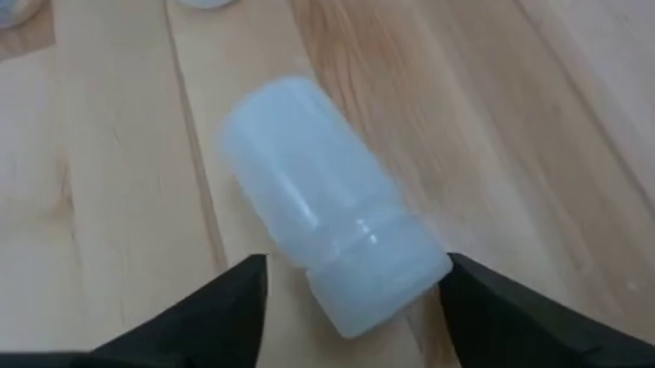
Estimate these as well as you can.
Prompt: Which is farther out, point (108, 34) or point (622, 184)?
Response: Point (108, 34)

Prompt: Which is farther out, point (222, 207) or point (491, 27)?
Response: Point (491, 27)

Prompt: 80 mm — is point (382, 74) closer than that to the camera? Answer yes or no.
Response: No

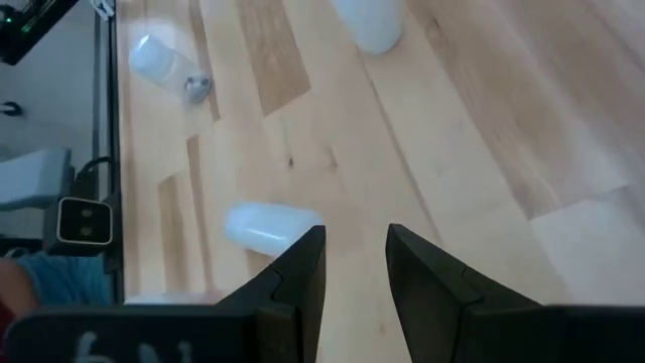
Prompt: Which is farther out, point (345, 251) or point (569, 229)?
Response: Point (345, 251)

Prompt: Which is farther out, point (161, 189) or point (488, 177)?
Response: Point (161, 189)

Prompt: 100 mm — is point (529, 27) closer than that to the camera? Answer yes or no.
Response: No

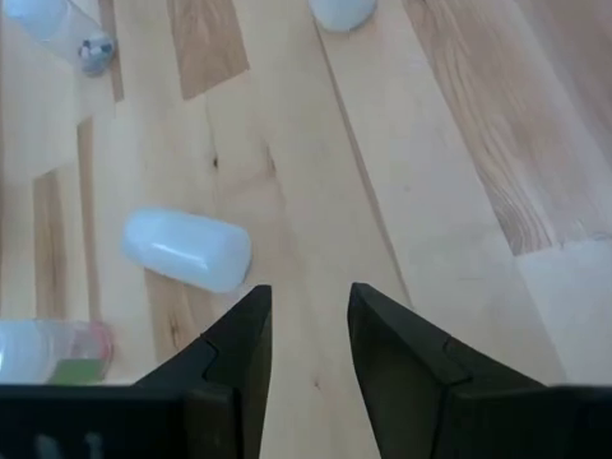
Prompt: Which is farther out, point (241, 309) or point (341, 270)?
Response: Point (341, 270)

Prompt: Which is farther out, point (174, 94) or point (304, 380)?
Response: Point (174, 94)

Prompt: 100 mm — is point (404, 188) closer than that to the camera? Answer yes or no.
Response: No

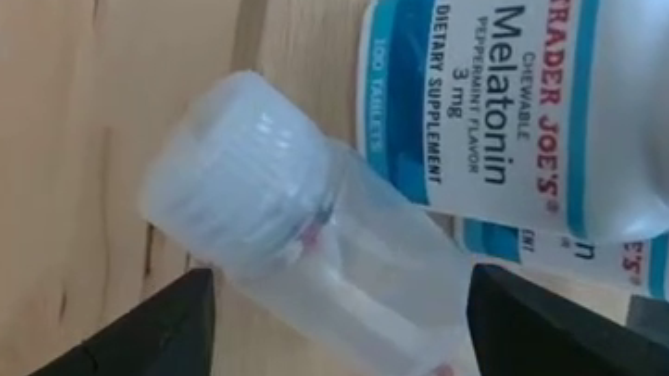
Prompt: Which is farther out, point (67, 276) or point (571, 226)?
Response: Point (67, 276)

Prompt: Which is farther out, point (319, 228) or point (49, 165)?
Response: Point (49, 165)

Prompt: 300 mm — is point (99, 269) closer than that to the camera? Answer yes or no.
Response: Yes

